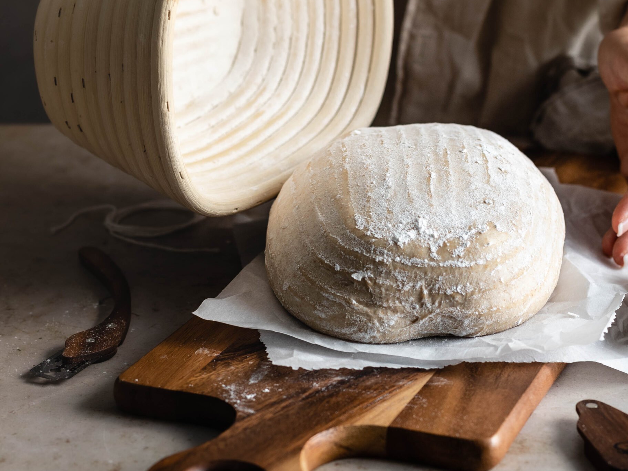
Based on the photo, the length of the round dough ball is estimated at 0.180 m.
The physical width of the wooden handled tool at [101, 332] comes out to 0.030 m.
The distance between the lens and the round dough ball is 0.723 m.
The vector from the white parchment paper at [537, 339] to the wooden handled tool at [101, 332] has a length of 0.271 m.
